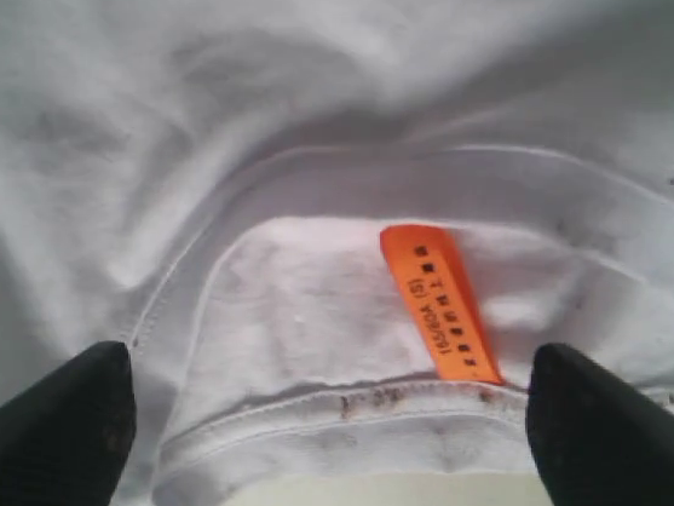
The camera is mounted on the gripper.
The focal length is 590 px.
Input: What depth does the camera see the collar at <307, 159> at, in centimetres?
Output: 14.4 centimetres
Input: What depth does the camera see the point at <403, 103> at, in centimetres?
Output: 14.0 centimetres
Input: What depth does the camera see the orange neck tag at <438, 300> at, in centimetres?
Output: 14.8 centimetres
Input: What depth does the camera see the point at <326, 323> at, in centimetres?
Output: 16.0 centimetres
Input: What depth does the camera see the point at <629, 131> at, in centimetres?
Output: 13.0 centimetres
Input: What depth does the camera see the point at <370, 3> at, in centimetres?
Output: 13.5 centimetres
